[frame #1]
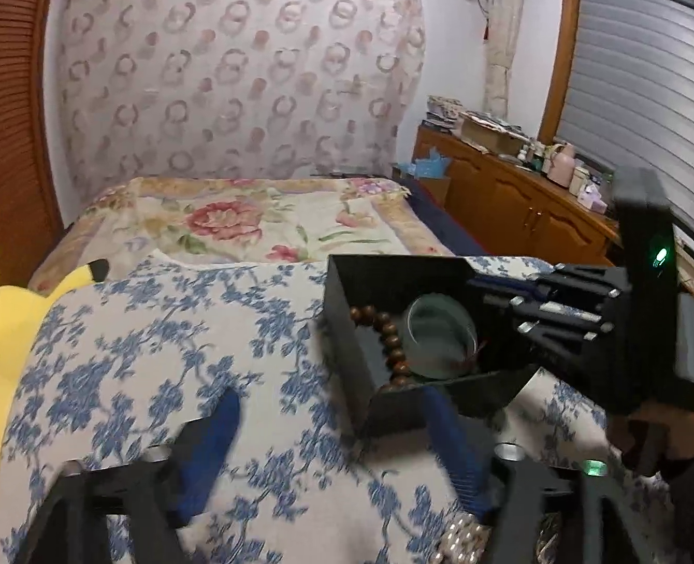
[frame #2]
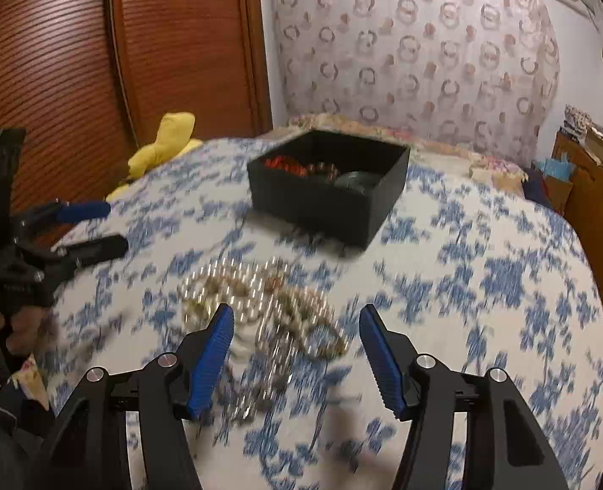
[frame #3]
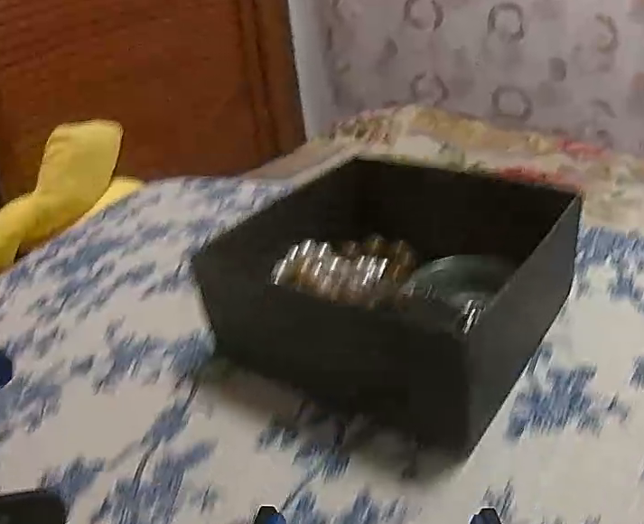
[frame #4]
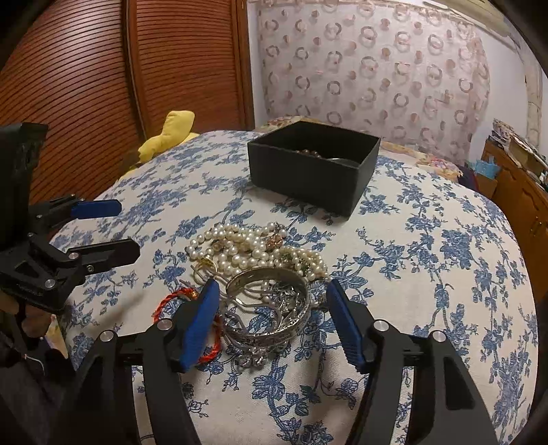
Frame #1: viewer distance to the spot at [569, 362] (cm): 13
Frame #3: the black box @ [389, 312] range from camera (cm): 17
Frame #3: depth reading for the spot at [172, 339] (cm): 28
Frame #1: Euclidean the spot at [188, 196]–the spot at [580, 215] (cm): 162
